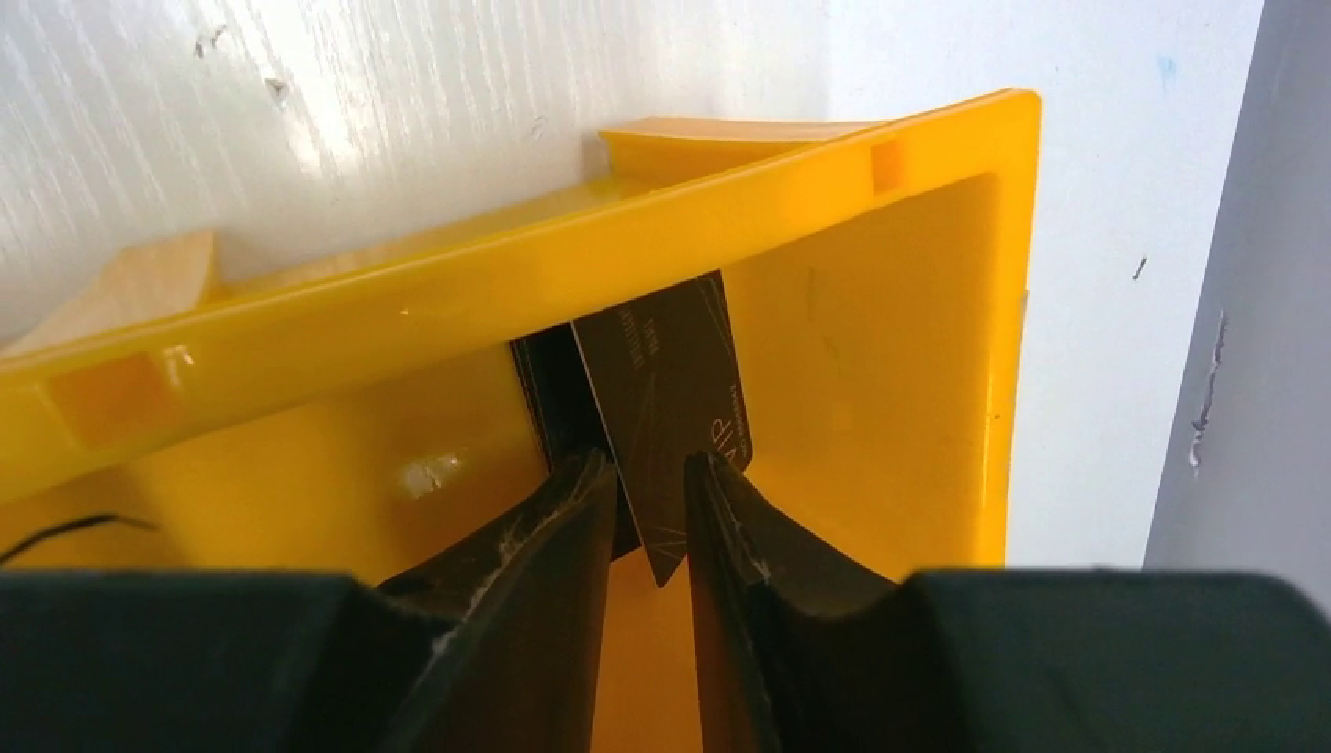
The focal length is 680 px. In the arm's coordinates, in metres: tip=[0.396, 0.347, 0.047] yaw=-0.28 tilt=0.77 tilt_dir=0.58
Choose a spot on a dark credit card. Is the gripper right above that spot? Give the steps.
Dark credit card: pixel (653, 344)
Spot straight below the gripper: (628, 442)
Offset right in the image ≈ 0.008 m
Offset up in the image ≈ 0.021 m
Image right, in the arm's axes = (cos(yaw), sin(yaw)) = (cos(-0.28), sin(-0.28)) = (0.961, -0.276)
Image up, in the arm's axes = (-sin(yaw), cos(yaw)) = (0.276, 0.961)
Move = offset right * image right + offset up * image up = 0.008 * (0.961, -0.276) + 0.021 * (0.276, 0.961) = (0.013, 0.018) m
New position = tip + move = (0.396, 0.347) + (0.013, 0.018) = (0.409, 0.365) m
Distance to move = sqrt(0.013^2 + 0.018^2) = 0.022 m
Lined up (within 0.02 m)? 0.022 >= 0.02, so no
